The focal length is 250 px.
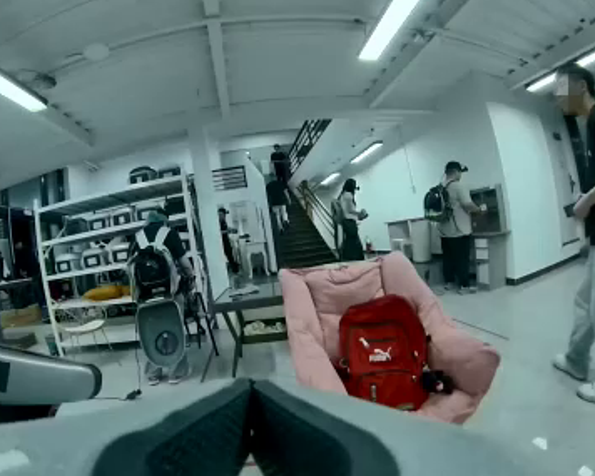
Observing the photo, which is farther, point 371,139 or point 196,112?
point 371,139

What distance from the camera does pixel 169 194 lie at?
9.335 feet

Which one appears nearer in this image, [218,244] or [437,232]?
[218,244]

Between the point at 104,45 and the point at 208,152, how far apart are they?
189.0 centimetres

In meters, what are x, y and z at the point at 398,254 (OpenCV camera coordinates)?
(0.510, 0.079, 1.264)

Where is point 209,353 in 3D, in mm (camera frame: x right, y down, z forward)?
(-846, 1151, 2246)

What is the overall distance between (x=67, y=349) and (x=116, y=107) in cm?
323.9

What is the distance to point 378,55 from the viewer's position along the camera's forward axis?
2.050 m

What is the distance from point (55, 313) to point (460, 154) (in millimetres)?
6187

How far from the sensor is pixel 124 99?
2.355 metres

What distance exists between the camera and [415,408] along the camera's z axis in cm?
71.4

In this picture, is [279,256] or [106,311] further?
[279,256]

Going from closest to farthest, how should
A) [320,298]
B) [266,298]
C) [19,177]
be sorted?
[320,298] → [266,298] → [19,177]

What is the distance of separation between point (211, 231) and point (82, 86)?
2.274 m

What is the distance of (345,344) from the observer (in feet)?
3.071

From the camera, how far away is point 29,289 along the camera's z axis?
9.830ft

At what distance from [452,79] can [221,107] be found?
3.286 metres

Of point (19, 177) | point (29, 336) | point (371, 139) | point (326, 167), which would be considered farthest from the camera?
point (326, 167)

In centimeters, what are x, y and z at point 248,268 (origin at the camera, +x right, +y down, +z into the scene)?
(-100.5, 61.9, 510.2)

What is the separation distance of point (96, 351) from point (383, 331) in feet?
10.455

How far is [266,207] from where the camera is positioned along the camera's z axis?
5420mm

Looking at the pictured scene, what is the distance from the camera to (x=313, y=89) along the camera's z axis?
10.621ft

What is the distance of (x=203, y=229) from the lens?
10.177ft
